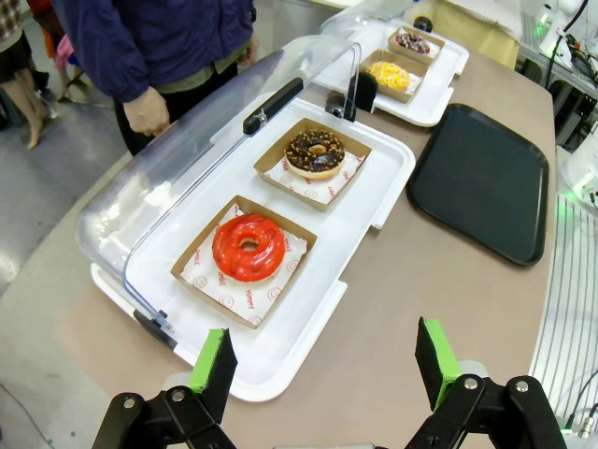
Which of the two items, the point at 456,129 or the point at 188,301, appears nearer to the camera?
the point at 188,301

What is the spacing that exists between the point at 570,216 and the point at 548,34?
117.8 centimetres

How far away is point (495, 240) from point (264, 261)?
368 mm

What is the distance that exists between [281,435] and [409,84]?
70.5 centimetres

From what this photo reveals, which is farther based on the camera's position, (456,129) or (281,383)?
(456,129)

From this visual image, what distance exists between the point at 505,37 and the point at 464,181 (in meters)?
1.188

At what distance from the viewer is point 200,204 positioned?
1.588ft

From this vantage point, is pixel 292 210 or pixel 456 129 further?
pixel 456 129

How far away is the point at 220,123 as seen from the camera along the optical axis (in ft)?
1.060

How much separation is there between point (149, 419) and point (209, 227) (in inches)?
14.63

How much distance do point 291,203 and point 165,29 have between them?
15.48 inches

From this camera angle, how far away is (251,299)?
417 mm

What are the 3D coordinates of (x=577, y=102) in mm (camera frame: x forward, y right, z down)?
(1469, 1686, -864)

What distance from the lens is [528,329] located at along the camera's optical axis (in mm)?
416

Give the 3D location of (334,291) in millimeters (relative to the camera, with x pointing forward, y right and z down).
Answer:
(406, 34, 60)

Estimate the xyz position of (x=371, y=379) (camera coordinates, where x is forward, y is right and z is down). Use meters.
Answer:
(0.378, 0.079, 0.165)

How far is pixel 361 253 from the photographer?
18.32 inches

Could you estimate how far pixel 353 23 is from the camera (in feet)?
1.891

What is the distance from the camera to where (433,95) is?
66.4 centimetres

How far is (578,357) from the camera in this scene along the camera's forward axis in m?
0.534

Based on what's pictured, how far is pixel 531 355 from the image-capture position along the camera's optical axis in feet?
1.294

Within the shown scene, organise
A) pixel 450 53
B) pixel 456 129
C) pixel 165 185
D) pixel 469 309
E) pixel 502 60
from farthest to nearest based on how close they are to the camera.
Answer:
pixel 502 60, pixel 450 53, pixel 456 129, pixel 469 309, pixel 165 185

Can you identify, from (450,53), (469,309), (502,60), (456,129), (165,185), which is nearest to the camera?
(165,185)
